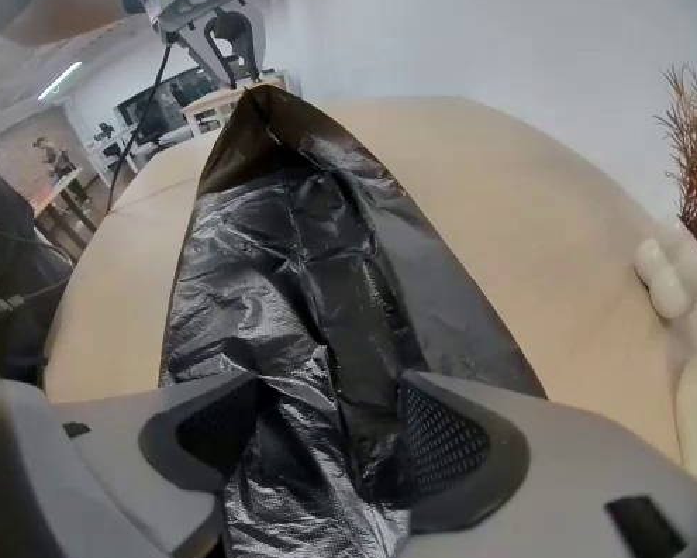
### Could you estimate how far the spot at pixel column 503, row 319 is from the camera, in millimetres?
The depth is 123 millimetres.

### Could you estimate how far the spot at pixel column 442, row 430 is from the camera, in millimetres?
The depth is 58 millimetres.

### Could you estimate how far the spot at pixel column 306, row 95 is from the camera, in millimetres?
The depth is 2443 millimetres.

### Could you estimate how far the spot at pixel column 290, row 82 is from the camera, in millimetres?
The depth is 2770 millimetres.

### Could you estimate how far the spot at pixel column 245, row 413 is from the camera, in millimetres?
The depth is 76 millimetres.

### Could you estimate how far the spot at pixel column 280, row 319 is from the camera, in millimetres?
The depth is 110 millimetres.

